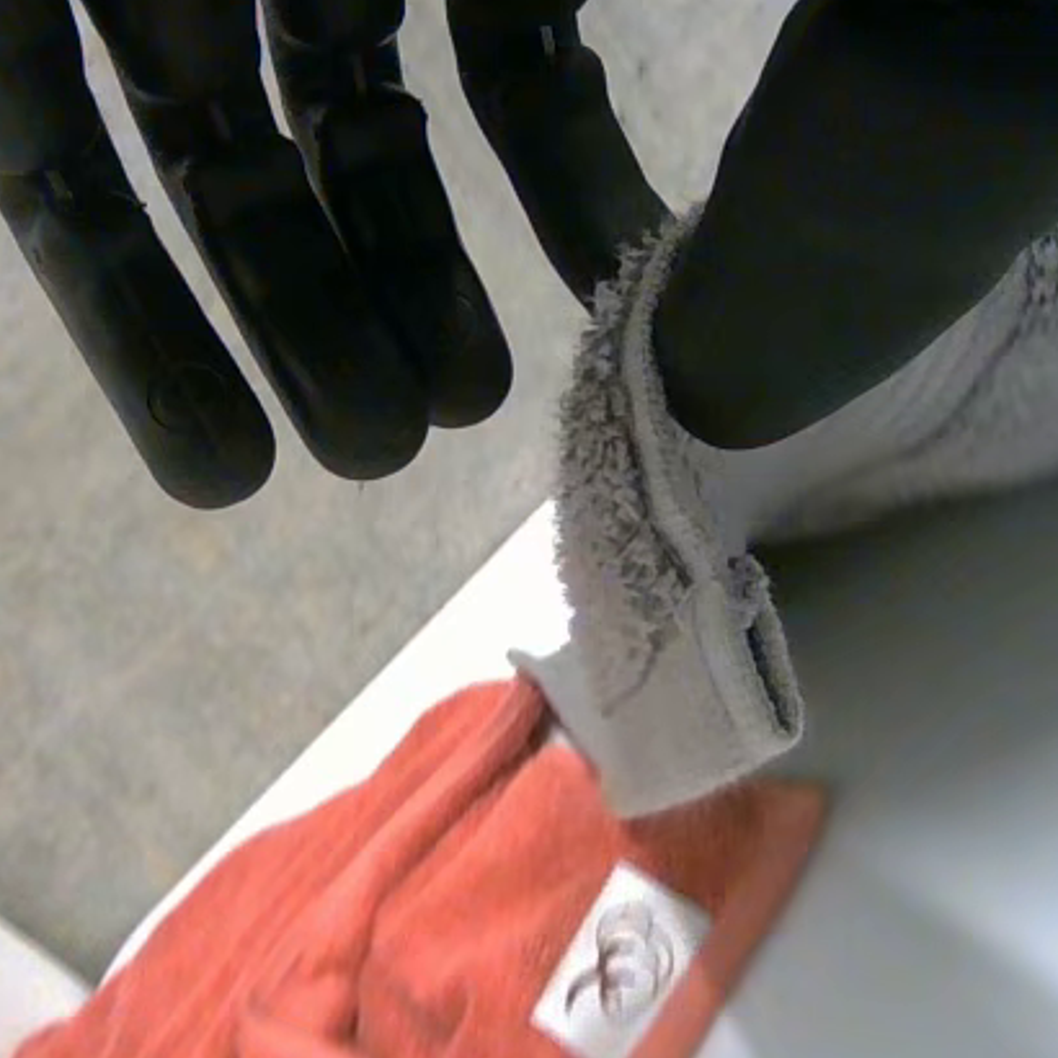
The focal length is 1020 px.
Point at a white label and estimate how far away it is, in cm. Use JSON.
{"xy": [641, 932], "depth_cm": 29.4}
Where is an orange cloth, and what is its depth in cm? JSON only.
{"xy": [365, 956], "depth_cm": 36.4}
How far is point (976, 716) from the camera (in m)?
0.278
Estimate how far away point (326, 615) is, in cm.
68.4
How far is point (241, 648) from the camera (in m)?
0.671
